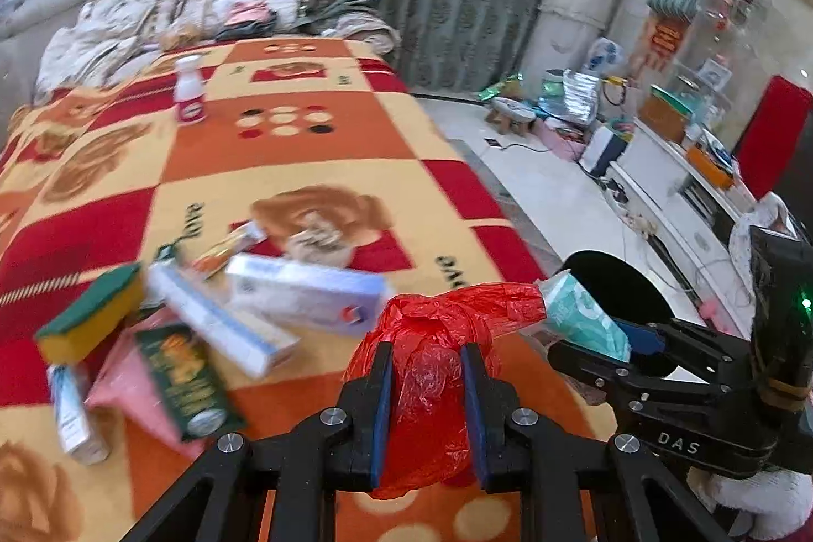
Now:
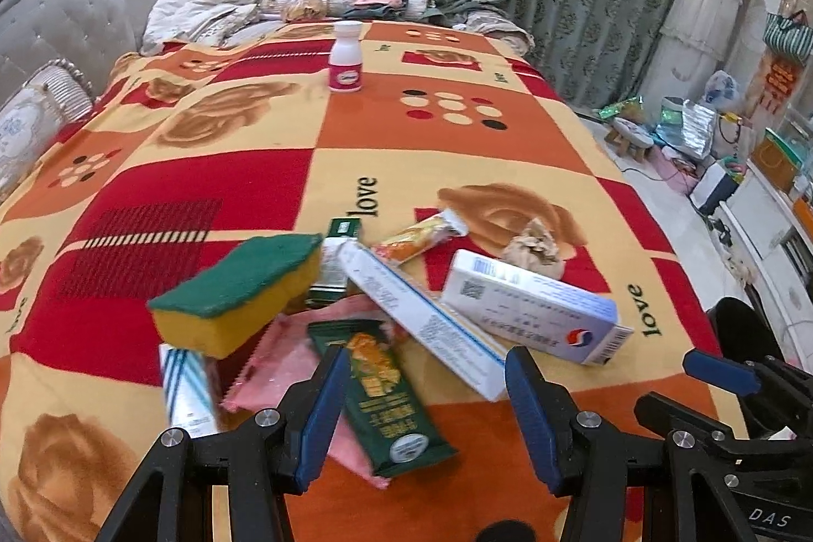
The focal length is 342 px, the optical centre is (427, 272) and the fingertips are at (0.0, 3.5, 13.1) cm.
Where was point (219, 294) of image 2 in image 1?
[69, 318]
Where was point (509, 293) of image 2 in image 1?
[274, 285]
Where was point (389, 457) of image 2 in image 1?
[186, 430]
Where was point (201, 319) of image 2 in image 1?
[59, 338]
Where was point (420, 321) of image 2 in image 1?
[200, 319]
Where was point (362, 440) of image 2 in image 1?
[171, 417]
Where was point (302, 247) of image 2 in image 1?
[125, 275]
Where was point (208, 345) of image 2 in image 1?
[68, 358]
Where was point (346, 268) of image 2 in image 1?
[159, 286]
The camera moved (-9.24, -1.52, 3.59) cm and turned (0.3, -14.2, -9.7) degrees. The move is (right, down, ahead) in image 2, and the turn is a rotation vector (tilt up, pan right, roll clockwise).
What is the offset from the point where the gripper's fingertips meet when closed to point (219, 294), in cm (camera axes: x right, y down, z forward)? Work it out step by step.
Match in image 1: (69, 318)
Lens distortion: too large to triangulate
Depth ≈ 13.3 cm
Right of the camera ≈ -9.3 cm
Down from the camera ≈ 1.0 cm
Offset = (right, down, depth) - fingertips = (-9.3, 1.0, 13.3) - (0.0, 3.5, 13.1) = (-9.3, -2.5, 0.2) cm
Between the fingers? no
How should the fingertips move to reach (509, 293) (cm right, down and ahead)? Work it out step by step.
Match in image 1: (274, 285)
Lens distortion: too large to triangulate
Depth ≈ 19.0 cm
Right of the camera = (x - centre x) · depth / focal length = (509 - 427) · 19.0 / 342 = 4.6 cm
Down from the camera = (y - centre y) · depth / focal length = (293 - 272) · 19.0 / 342 = 1.2 cm
Offset = (right, down, depth) - fingertips = (4.6, 1.2, 19.0) - (0.0, 3.5, 13.1) = (4.6, -2.3, 5.9) cm
Between the fingers? no
